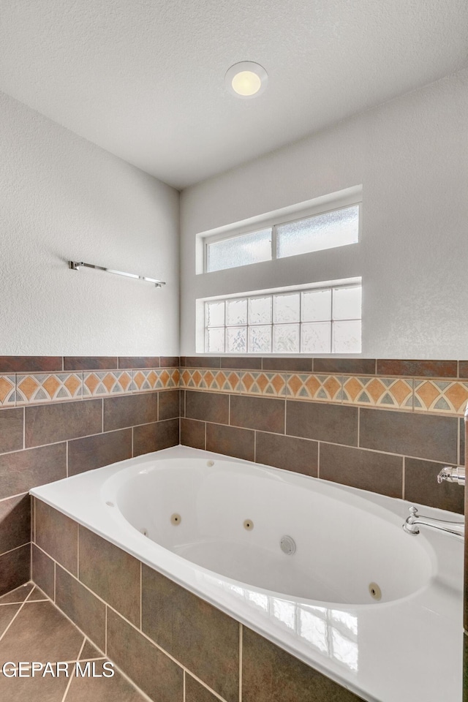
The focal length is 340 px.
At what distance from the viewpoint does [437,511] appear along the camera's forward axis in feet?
5.17

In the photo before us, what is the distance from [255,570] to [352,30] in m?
2.53

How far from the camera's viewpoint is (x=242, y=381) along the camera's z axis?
2.32 m

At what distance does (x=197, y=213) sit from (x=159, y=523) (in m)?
2.14

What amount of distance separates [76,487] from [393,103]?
2.58 m

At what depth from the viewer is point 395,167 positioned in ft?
5.68

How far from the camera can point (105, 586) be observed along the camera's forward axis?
1.35 meters

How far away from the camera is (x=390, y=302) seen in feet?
5.76

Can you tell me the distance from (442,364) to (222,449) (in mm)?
1470

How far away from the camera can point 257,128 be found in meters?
1.94

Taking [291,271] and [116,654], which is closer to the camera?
[116,654]

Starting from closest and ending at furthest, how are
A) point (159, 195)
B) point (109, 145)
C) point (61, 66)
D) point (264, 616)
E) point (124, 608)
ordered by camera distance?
point (264, 616) < point (124, 608) < point (61, 66) < point (109, 145) < point (159, 195)

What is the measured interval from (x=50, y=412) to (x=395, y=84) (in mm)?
2415

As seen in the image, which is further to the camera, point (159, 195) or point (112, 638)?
point (159, 195)

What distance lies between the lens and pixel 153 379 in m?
2.46

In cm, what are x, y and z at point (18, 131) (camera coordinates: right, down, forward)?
(-110, -113, 176)

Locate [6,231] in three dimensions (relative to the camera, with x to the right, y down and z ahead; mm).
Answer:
(-1142, -599, 1718)

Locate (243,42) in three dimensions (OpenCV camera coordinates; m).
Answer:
(0.04, -1.28, 1.42)

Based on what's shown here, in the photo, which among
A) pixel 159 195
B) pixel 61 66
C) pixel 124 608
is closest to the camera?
pixel 124 608

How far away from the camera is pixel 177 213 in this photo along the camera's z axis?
267cm

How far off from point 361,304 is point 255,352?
795mm

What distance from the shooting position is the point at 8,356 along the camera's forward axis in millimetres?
1719

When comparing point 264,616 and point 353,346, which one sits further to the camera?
point 353,346
